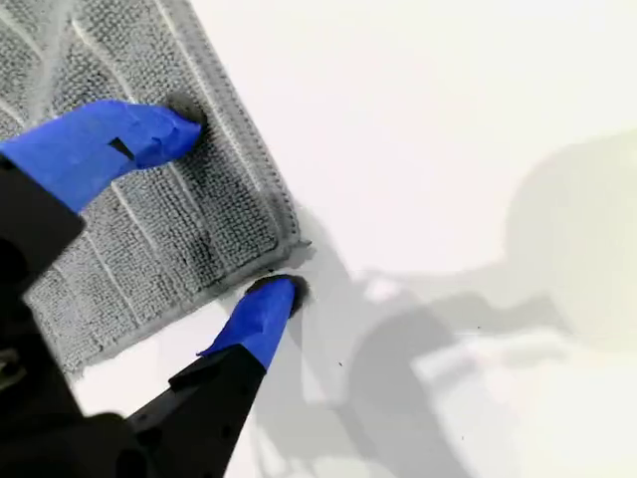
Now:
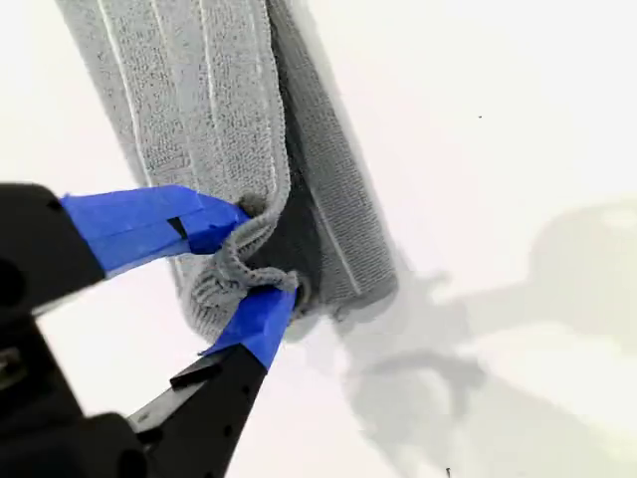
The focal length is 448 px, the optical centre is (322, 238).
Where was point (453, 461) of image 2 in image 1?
out of view
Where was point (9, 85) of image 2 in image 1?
out of view
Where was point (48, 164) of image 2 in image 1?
out of view
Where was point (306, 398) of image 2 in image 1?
out of view
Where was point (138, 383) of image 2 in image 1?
out of view
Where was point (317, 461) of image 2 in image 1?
out of view
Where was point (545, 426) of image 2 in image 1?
out of view
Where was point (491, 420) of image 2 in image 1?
out of view
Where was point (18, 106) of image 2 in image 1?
out of view
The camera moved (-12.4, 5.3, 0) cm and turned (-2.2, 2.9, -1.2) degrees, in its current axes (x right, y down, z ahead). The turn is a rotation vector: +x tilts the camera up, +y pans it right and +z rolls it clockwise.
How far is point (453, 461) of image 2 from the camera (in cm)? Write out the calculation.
Same point in image 1: out of view, so can't triangulate
Depth ≈ 20.0 cm
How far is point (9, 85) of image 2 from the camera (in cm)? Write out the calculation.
Same point in image 1: out of view, so can't triangulate
Depth ≈ 23.8 cm
